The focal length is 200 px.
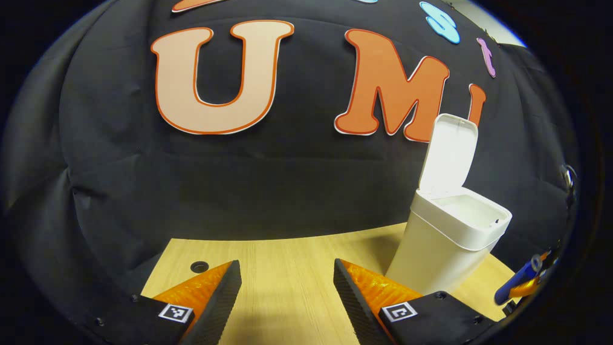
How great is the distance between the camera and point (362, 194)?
59.2cm

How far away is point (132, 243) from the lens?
37.2 cm

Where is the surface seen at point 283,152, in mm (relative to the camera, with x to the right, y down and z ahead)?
(-54, -56, 462)

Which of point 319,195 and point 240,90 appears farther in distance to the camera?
point 319,195

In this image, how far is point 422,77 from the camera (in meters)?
0.423

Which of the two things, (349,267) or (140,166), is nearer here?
(349,267)

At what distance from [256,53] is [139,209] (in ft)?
1.813

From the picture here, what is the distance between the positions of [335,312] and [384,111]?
58.5 centimetres

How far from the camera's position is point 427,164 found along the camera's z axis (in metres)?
0.376

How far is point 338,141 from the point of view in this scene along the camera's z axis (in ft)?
1.600

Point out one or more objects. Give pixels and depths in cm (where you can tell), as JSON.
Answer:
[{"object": "can", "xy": [522, 272]}, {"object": "desktop", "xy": [286, 261], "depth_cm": 53.0}, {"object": "bin", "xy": [446, 240]}]

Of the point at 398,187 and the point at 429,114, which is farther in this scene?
the point at 398,187

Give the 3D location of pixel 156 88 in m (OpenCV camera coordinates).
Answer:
(-0.326, -0.226, 0.300)

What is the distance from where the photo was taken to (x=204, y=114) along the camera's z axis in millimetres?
365

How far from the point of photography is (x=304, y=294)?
0.407m

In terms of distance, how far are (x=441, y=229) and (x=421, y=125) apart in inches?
14.56

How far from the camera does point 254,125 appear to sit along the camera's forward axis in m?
0.415

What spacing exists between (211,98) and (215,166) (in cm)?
18.5
